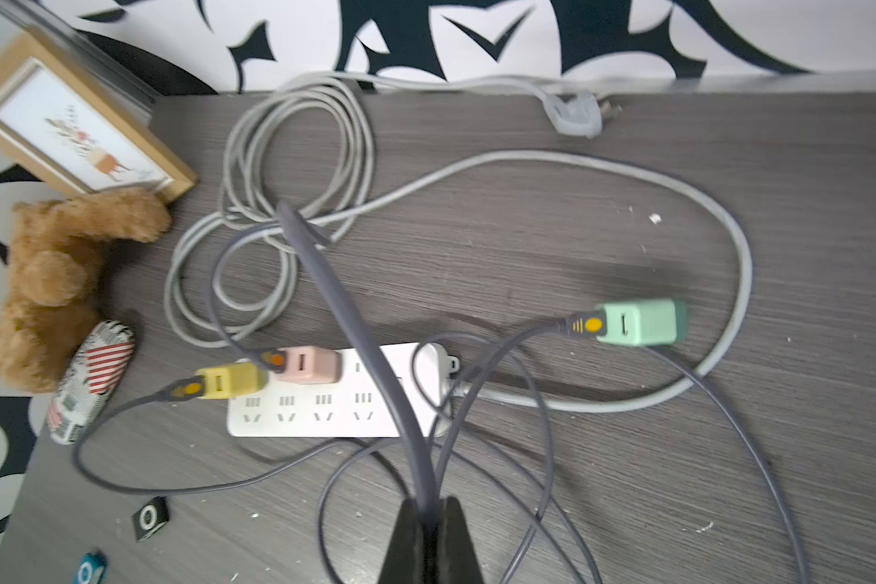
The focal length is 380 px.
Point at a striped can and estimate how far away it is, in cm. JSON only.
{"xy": [91, 380], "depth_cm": 47.1}
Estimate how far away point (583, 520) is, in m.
0.281
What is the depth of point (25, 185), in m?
0.527
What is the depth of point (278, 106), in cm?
46.7
